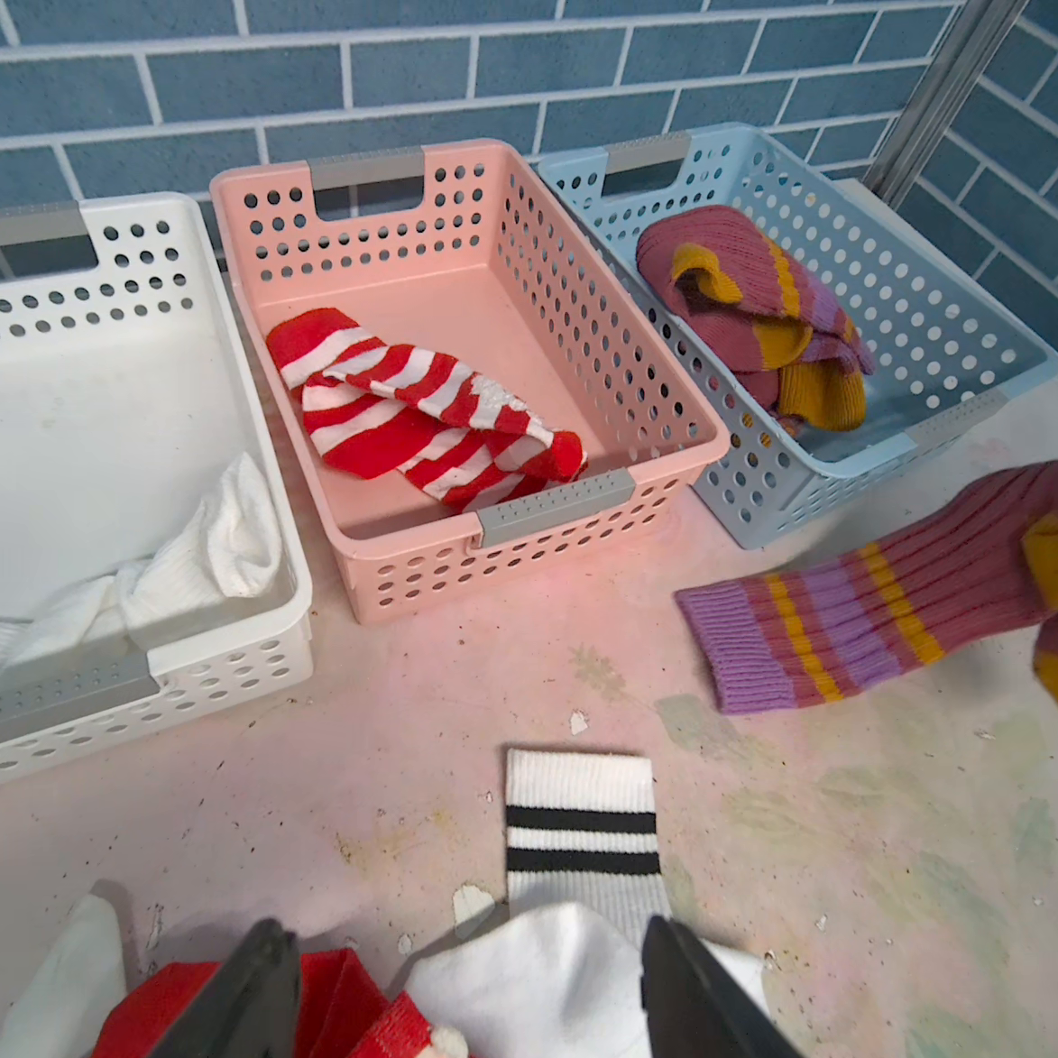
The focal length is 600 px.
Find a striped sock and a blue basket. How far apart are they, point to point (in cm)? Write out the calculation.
Striped sock: at (584, 828), depth ~ 28.7 cm
Blue basket: at (962, 358), depth ~ 39.1 cm
Offset across the image ~ 36.0 cm
Depth offset = 39.1 - 28.7 = 10.4 cm
Straight-line distance = sqrt(offset across the image**2 + depth offset**2) = sqrt(36.0**2 + 10.4**2) = 37.5 cm
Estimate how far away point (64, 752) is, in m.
0.270
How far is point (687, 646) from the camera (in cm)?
34.4
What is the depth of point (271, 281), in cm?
43.5
